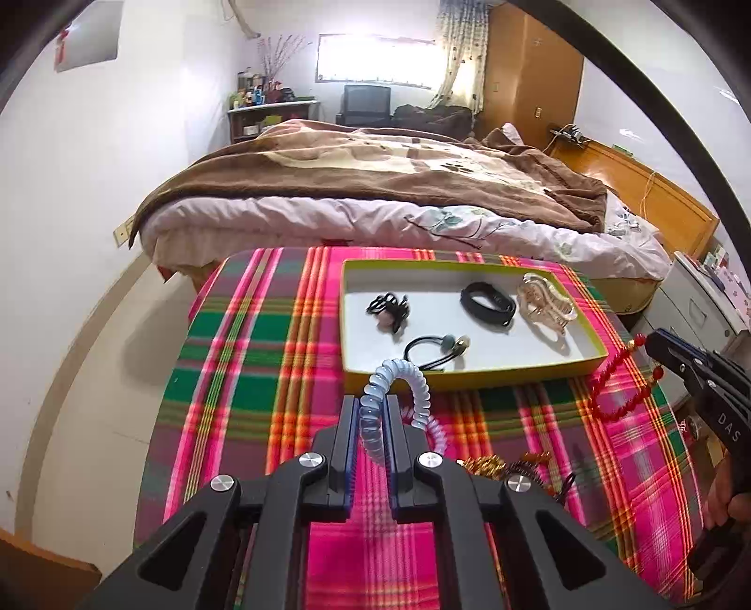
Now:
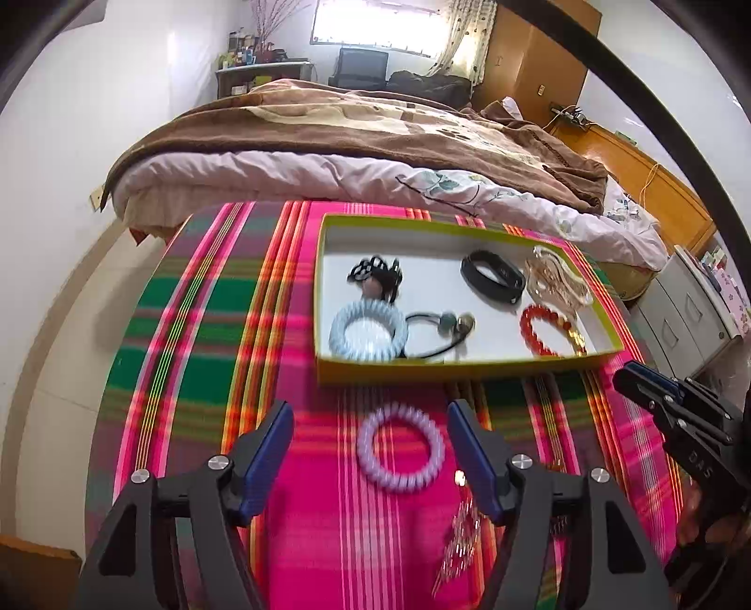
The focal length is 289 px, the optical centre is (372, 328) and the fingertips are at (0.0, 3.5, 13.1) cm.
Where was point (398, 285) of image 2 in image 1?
[406, 317]
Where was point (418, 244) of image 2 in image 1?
[424, 280]
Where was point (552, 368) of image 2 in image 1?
[540, 376]
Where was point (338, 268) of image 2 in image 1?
[358, 303]
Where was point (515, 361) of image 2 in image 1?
[504, 369]
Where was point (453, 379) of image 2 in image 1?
[453, 388]
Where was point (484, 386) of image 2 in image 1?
[479, 393]
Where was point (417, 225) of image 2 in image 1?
[422, 264]
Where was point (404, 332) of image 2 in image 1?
[413, 351]
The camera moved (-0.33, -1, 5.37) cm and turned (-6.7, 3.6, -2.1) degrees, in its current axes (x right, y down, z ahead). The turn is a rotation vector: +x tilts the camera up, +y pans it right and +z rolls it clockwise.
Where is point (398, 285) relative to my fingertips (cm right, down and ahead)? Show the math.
In image 1: (406, 317)
Lens distortion: small
Without the rotation = (406, 317) rotated by (6.7, -3.6, 2.1) degrees = (389, 284)
Shift in x = 389 - 398 = -9 px, too small to triangulate
Depth by eye ≈ 22.3 cm
Right of the camera = (x - centre x) × depth / focal length = (398 - 372) × 22.3 / 289 = 2.0 cm
Down from the camera = (y - centre y) × depth / focal length = (285 - 328) × 22.3 / 289 = -3.3 cm
Offset = (right, down, depth) - fingertips = (2.0, -3.3, 22.3) - (0.0, 3.5, 13.1) = (2.0, -6.8, 9.2) cm
Would the fingertips close on that exact spot? no
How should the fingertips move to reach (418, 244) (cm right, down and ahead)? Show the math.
In image 1: (424, 280)
Lens distortion: small
Without the rotation = (424, 280) rotated by (6.7, -3.6, 2.1) degrees = (409, 247)
Shift in x = 409 - 418 = -9 px, too small to triangulate
Depth by eye ≈ 27.3 cm
Right of the camera ≈ 4.5 cm
Down from the camera ≈ -8.3 cm
Offset = (right, down, depth) - fingertips = (4.5, -8.3, 27.3) - (0.0, 3.5, 13.1) = (4.5, -11.8, 14.2) cm
Would the fingertips close on that exact spot? no
